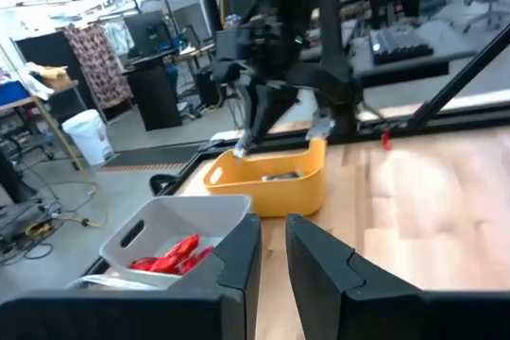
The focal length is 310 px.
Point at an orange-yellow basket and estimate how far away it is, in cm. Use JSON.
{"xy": [271, 184], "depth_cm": 45.7}
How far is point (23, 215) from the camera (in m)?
3.025
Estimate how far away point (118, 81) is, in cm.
576.3
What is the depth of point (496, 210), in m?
0.390
